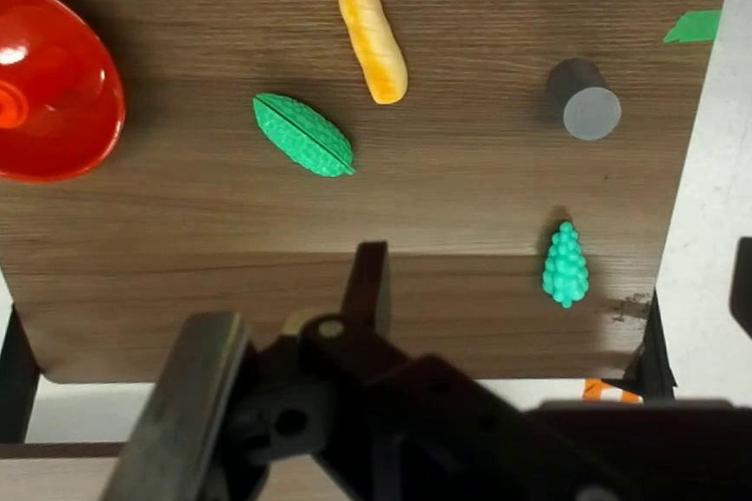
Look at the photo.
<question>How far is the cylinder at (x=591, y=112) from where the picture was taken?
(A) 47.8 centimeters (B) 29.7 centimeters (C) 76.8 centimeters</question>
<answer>(A) 47.8 centimeters</answer>
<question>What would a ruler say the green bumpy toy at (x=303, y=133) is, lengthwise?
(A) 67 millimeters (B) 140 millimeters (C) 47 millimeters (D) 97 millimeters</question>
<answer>(D) 97 millimeters</answer>
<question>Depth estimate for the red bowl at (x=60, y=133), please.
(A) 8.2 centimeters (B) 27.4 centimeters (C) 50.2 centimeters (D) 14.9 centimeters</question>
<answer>(C) 50.2 centimeters</answer>
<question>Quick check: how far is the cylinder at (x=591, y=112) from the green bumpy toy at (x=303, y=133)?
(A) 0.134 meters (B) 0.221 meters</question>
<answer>(B) 0.221 meters</answer>
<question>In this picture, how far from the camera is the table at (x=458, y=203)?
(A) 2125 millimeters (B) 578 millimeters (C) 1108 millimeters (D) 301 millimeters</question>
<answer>(B) 578 millimeters</answer>
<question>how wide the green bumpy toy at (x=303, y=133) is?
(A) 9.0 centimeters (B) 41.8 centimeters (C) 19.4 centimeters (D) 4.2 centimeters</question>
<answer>(D) 4.2 centimeters</answer>
